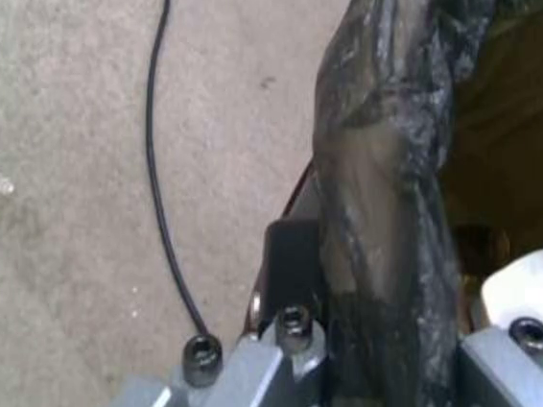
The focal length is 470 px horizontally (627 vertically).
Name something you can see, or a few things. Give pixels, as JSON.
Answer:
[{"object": "dark liner", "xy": [391, 131]}]

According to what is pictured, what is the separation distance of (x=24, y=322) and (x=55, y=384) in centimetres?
5.8

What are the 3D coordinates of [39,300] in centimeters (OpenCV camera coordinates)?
(-22.7, 7.2, 46.6)

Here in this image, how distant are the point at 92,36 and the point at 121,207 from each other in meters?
0.19

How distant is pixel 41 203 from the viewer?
505 mm

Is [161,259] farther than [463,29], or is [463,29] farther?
[161,259]

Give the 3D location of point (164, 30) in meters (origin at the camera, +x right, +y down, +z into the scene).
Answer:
(-0.147, -0.179, 0.645)

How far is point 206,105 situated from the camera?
600 mm

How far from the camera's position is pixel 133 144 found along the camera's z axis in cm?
54.9

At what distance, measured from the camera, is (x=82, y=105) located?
1.836 feet

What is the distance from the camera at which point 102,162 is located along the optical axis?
1.752 ft

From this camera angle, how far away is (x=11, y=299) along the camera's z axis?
1.516ft

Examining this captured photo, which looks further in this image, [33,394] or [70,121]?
[70,121]

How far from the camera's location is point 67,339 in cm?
45.6

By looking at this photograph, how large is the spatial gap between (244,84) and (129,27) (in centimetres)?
15.9

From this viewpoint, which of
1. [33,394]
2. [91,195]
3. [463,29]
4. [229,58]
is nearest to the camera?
[463,29]

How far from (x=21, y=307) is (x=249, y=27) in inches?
15.62

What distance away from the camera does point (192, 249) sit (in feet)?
1.69
